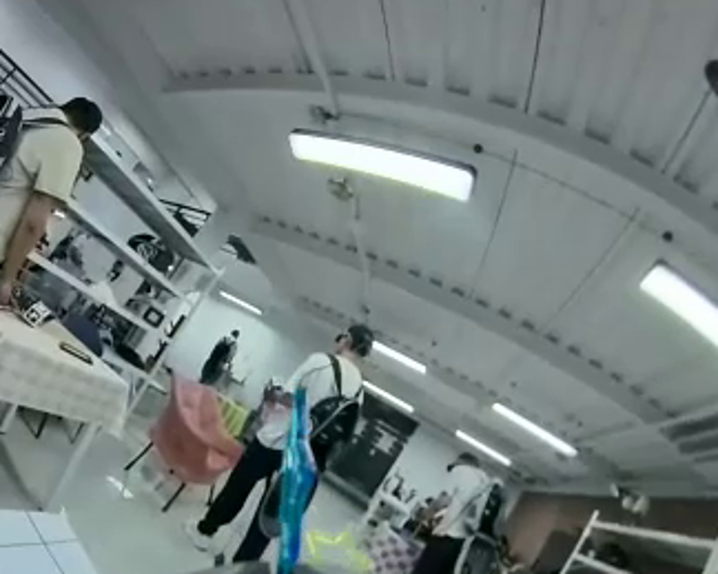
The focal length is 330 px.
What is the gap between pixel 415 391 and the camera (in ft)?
15.687

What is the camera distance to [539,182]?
204.1 centimetres

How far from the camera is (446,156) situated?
7.308 ft

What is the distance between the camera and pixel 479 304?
3.387m

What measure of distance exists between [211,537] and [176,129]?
3415 millimetres

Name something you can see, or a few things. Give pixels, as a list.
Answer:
- thin teal plastic star stick [286, 495]

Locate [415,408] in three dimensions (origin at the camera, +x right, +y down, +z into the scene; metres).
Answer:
(0.859, 1.688, 4.652)

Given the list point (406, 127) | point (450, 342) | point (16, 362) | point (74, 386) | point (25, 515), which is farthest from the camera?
point (450, 342)

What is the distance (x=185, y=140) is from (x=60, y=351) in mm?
2634

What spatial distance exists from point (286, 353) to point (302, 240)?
154.5cm

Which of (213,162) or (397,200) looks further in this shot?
(213,162)

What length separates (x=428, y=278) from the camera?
351.5 centimetres

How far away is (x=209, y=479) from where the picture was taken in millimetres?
1818

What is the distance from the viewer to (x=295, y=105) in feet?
7.853

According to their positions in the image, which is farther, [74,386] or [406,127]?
[406,127]

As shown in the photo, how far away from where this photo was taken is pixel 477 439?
4537mm

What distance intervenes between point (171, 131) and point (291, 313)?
8.960 feet

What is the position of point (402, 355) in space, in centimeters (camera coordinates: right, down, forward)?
(61.7, 93.0, 470.0)
